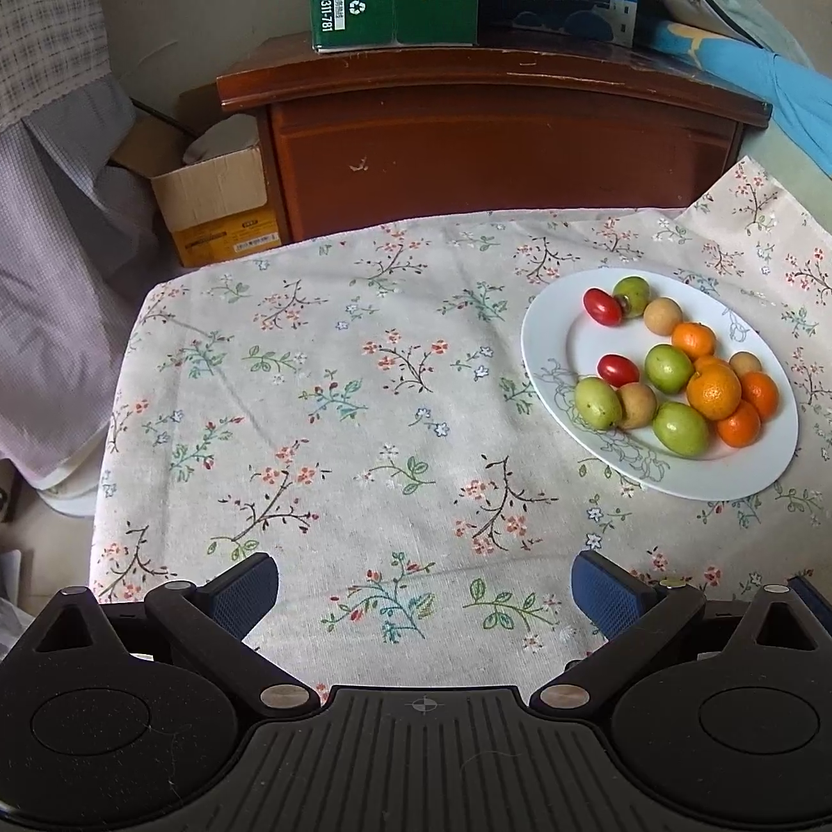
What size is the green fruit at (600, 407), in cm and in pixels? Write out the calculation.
Real span ≈ 3.0 cm
Edges: (584, 378), (611, 427)
Span in pixels = sqrt((611 - 584)^2 + (427 - 378)^2) = 56 px
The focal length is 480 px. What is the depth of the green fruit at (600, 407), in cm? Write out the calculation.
Distance from the camera = focal length * real span / span in pixels = 480 * 3.0 / 56 = 25.7 cm
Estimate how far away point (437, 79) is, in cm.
26.8
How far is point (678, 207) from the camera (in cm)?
40.6
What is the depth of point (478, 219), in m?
0.383
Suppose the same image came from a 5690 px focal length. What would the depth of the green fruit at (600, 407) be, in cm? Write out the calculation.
Distance from the camera = focal length * real span / span in pixels = 5690 * 3.0 / 56 = 304.8 cm
